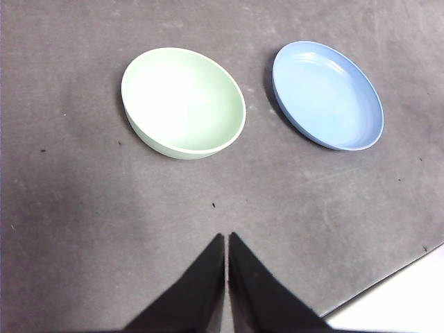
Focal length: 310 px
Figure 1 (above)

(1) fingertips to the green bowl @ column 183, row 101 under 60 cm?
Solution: Yep
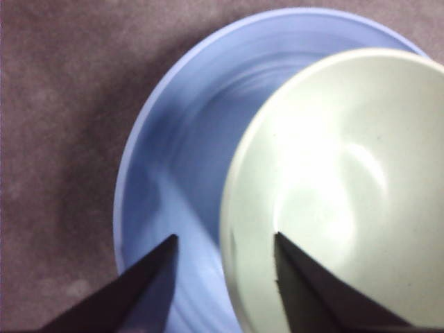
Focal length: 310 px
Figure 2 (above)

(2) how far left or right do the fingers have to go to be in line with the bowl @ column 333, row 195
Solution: It comes to 5.6 cm right.
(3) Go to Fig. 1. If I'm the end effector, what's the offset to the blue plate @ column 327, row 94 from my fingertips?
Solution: 16.2 cm right, 0.1 cm up and 41.7 cm forward in the gripper frame.
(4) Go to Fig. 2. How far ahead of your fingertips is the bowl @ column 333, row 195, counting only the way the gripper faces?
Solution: About 4.7 cm.
